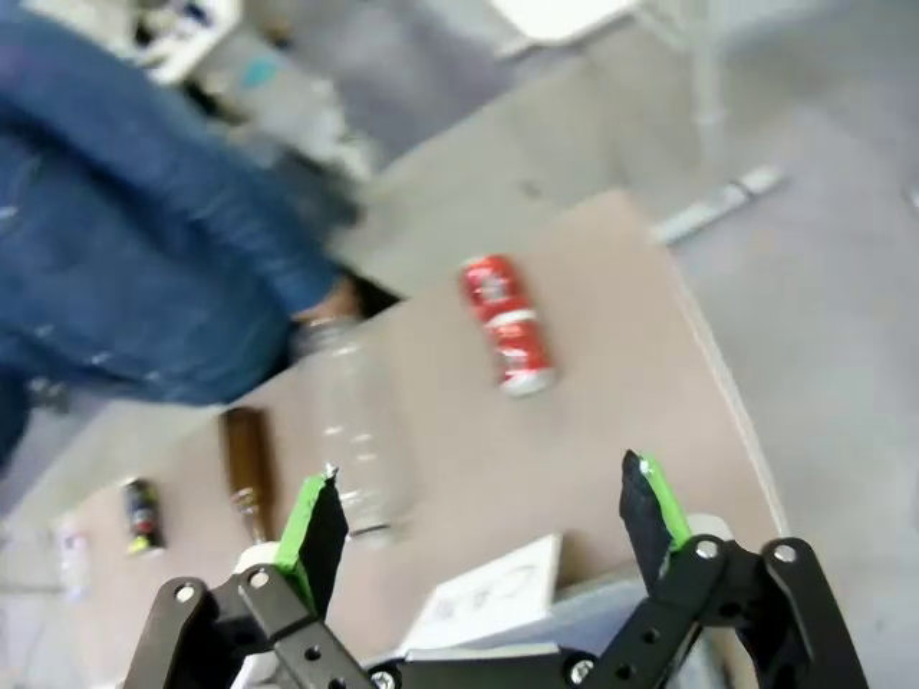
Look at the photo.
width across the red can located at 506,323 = 4.1 centimeters
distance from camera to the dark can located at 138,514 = 64.6 centimeters
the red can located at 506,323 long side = 7.3 centimeters
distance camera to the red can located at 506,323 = 46.0 centimeters
